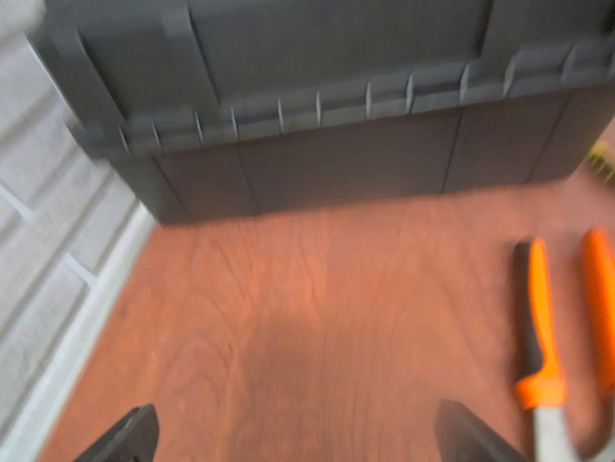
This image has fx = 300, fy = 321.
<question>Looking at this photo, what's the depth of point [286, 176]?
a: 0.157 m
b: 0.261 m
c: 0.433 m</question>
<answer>b</answer>
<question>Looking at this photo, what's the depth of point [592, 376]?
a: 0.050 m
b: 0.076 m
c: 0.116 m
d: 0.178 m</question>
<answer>d</answer>
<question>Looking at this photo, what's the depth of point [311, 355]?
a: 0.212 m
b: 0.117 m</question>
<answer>a</answer>
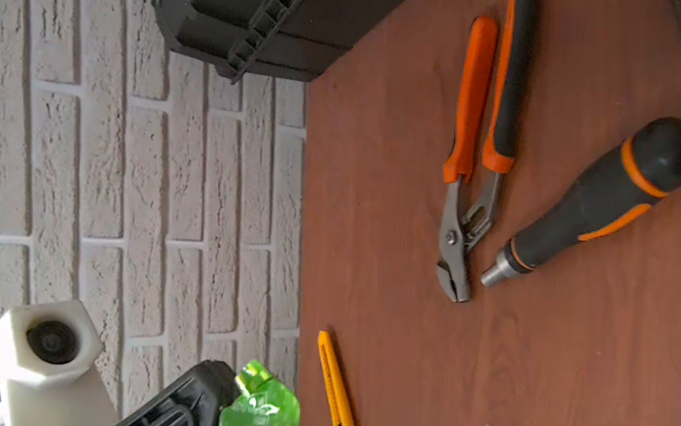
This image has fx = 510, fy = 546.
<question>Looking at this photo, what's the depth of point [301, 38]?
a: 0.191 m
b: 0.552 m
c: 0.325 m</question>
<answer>b</answer>
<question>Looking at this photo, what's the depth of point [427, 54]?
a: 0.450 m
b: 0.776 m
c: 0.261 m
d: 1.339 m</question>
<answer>a</answer>
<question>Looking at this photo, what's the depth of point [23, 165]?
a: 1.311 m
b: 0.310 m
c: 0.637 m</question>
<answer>c</answer>
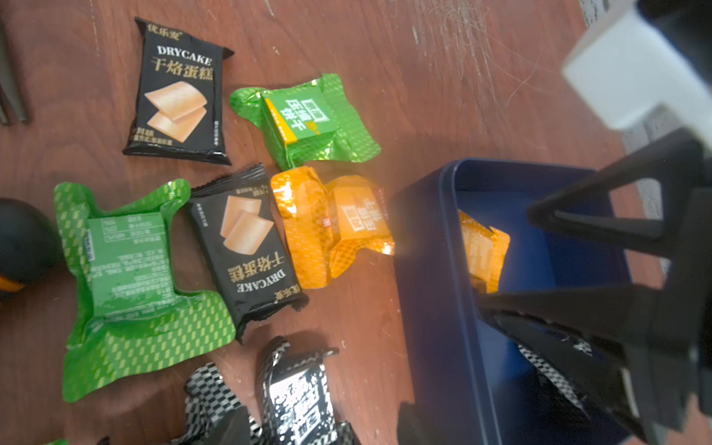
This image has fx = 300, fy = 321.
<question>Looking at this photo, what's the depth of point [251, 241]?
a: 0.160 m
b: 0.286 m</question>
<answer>a</answer>
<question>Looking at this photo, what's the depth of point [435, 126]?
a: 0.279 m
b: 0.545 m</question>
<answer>a</answer>
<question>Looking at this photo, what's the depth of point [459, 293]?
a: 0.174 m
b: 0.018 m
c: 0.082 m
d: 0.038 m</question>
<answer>a</answer>
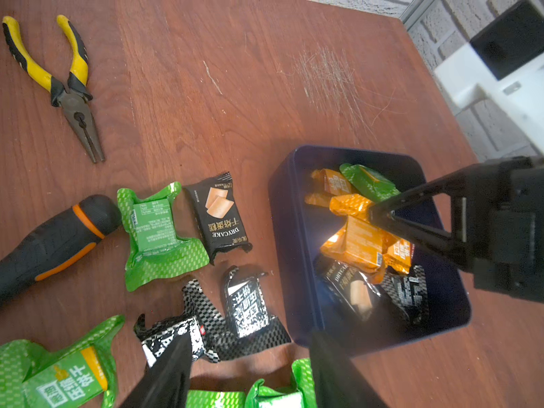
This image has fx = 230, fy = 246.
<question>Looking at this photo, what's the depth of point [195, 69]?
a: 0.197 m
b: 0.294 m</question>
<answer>b</answer>
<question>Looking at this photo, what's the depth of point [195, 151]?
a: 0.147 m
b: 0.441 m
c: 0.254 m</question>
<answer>c</answer>
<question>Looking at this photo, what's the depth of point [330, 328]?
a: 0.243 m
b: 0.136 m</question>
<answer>a</answer>
